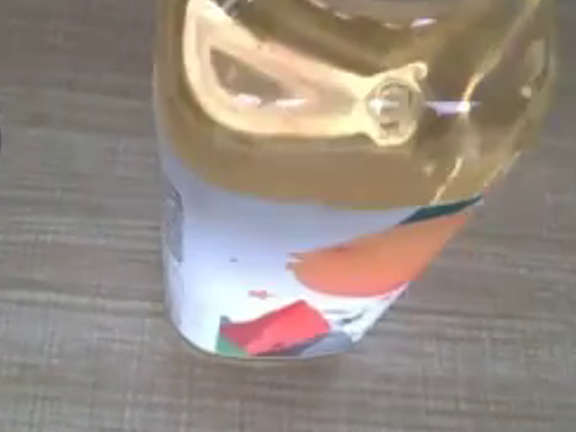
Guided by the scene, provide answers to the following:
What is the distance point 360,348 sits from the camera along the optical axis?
0.219 m

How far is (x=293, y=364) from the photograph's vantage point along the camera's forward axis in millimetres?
214

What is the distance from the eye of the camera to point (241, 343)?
0.196m

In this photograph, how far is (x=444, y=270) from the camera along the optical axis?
0.231m

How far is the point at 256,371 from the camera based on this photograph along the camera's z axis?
0.697ft

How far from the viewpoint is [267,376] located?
213 millimetres
